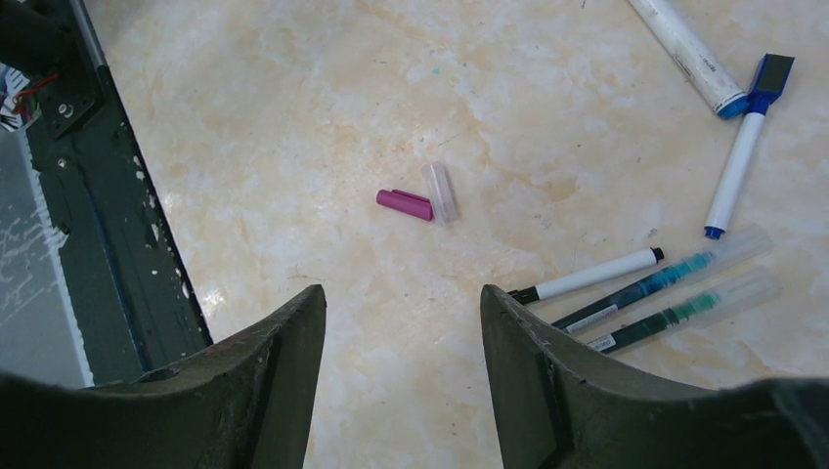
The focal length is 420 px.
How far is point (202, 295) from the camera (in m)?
0.341
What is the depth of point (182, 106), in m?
0.384
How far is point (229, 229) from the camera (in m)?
0.343
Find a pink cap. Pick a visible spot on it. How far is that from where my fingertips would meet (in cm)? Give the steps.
Where the fingertips would meet: at (403, 295), depth ~ 14.9 cm
Pink cap: at (404, 203), depth ~ 28.5 cm
Ahead = object depth - fingertip depth = 28.5 - 14.9 = 13.6 cm
Right of the fingertips ~ -0.3 cm
Down from the fingertips ~ -4.3 cm
Straight-line distance = sqrt(ahead**2 + right**2 + down**2) = sqrt(13.6**2 + (-0.3)**2 + (-4.3)**2) = 14.3 cm
